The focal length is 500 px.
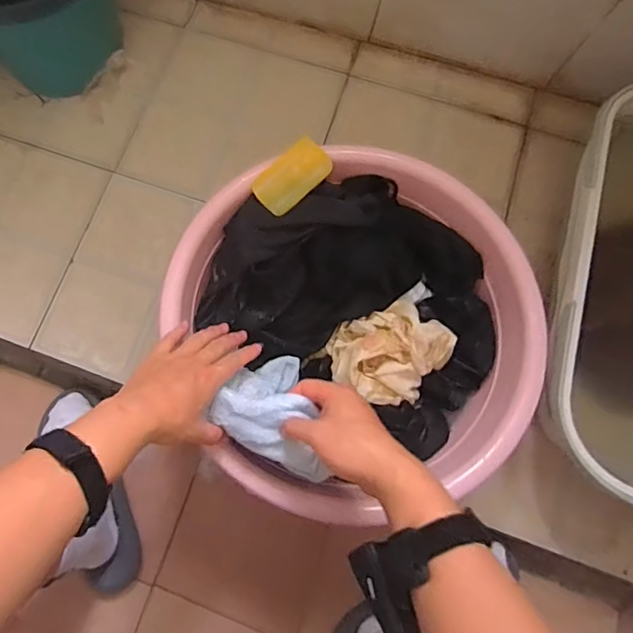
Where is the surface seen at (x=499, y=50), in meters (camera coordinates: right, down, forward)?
(0.282, -0.423, 0.809)

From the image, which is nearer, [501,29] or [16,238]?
[16,238]

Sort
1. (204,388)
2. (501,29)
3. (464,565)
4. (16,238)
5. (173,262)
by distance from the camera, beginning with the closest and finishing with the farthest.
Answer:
(464,565), (204,388), (173,262), (16,238), (501,29)

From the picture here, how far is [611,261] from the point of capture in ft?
2.430

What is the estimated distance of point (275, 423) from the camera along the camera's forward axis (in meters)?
0.480

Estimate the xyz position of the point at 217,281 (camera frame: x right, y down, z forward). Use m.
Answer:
(-0.118, -0.043, 0.578)

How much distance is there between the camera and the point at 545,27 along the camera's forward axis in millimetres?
752

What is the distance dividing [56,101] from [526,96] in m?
0.762

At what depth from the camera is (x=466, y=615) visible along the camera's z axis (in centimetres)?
34.0

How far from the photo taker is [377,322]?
22.97 inches

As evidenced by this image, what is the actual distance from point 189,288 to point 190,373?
0.494ft

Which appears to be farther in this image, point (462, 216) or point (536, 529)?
point (536, 529)

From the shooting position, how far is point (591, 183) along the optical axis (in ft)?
2.200

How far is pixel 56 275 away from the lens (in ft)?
2.301

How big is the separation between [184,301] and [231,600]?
1.397ft

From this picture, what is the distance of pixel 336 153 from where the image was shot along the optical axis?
66.3 cm

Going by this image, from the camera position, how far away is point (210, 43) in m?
0.803

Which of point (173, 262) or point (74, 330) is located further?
point (74, 330)

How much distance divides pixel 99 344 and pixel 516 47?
30.54 inches

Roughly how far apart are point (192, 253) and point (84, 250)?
0.260 meters

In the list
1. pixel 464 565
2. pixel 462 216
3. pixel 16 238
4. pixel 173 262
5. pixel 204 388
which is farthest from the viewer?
pixel 16 238

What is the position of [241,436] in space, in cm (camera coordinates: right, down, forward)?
(-7.6, 11.4, 49.3)

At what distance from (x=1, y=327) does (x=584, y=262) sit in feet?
2.527
